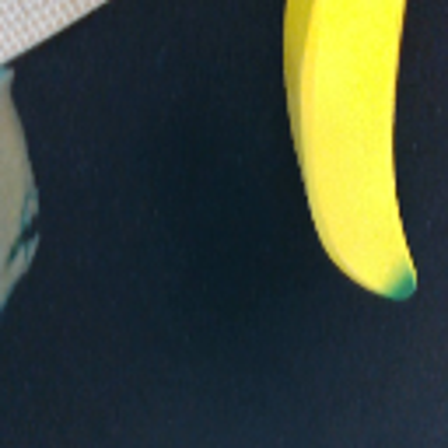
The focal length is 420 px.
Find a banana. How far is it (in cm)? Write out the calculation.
Location: (355, 141)
Opposite edges: (298, 152), (392, 148)
Span in pixels = √((392 − 298)² + (152 − 148)²) = 94 px
True span ≈ 2.0 cm
Distance from the camera = focal length × true span / span in pixels = 420 × 2.0 / 94 = 8.9 cm
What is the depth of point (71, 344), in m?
0.14
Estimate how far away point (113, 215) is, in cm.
12.3
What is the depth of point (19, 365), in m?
0.15
